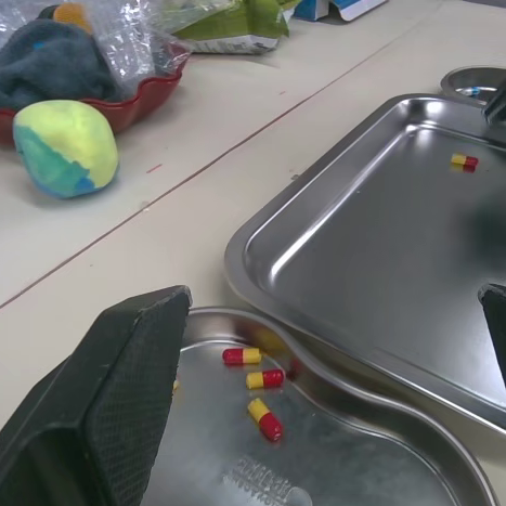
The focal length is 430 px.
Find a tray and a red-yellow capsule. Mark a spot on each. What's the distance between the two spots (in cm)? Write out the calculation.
Tray: at (371, 255), depth ≈ 27.5 cm
Red-yellow capsule: at (266, 419), depth ≈ 18.9 cm
Offset across the image ≈ 9.6 cm
Depth offset = 27.5 − 18.9 = 8.6 cm
Total distance = √(offset across the image² + depth offset²) = √(9.6² + 8.6²) = 12.9 cm
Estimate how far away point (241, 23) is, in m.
0.487
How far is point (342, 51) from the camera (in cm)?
54.7
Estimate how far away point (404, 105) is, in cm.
39.7
